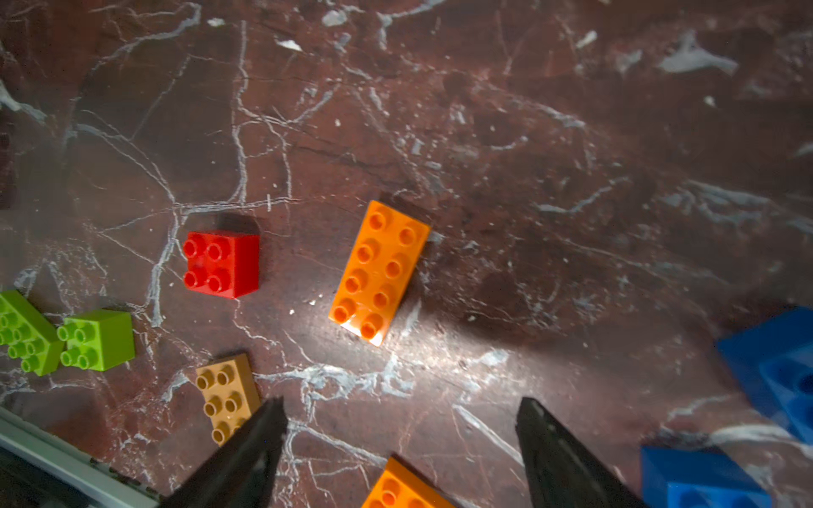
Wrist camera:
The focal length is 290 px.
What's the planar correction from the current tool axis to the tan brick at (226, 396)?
To line the gripper up with the tan brick at (226, 396) in its own frame, it should move 10.8 cm left and 6.6 cm down.
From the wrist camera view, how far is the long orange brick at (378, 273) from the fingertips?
approx 6.3 cm
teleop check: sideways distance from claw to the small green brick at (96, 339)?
Roughly 19.9 cm left for the small green brick at (96, 339).
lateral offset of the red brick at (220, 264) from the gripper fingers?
9.9 cm left, approximately.
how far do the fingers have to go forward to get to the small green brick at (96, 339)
I'd say 7.7 cm.
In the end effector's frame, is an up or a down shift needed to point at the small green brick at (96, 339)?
In the gripper's own frame, pointing straight at the small green brick at (96, 339) requires the gripper to move down.
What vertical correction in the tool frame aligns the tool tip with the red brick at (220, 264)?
Around 1.1 cm up, I think.
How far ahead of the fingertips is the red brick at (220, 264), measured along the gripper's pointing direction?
I'd say 7.2 cm.
